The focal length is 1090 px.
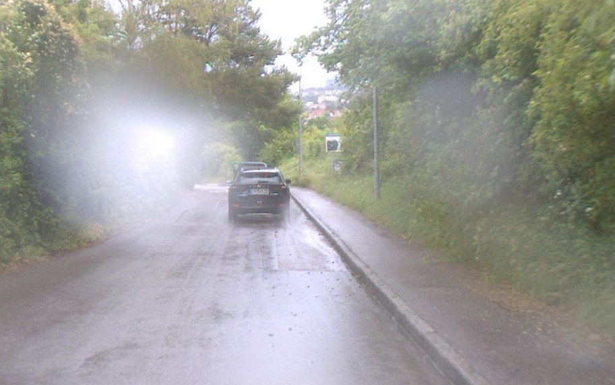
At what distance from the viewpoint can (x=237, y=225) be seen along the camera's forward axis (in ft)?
97.5

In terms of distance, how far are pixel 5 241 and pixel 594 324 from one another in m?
9.71

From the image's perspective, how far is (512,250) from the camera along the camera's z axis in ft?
42.9

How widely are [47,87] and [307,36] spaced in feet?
25.1

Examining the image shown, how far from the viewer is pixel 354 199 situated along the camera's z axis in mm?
33365

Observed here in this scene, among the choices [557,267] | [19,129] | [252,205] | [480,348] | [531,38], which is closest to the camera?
[480,348]

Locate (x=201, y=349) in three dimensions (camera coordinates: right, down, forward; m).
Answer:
(-0.93, 1.31, 9.57)

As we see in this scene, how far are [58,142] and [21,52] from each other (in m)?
4.23

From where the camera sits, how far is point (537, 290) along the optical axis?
11624mm

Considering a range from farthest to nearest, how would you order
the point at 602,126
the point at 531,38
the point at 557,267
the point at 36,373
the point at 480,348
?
the point at 557,267, the point at 531,38, the point at 602,126, the point at 480,348, the point at 36,373

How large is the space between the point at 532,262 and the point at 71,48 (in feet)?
28.0

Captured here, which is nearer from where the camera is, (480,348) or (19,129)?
(480,348)

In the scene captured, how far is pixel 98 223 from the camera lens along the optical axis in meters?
22.8

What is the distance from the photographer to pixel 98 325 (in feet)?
35.5

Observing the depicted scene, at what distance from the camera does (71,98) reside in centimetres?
1823

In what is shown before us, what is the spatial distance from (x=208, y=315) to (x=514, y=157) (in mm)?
5061

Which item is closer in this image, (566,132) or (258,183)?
(566,132)

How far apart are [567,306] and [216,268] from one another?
7.13 m

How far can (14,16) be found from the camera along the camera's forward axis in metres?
14.8

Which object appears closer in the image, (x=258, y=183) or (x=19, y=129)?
(x=19, y=129)

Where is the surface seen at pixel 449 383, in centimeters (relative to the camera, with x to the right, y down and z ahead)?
(106, 136, 825)

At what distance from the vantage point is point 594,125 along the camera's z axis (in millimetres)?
8977

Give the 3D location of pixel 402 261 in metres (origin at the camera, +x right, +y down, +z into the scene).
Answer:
(1.39, 0.95, 16.03)
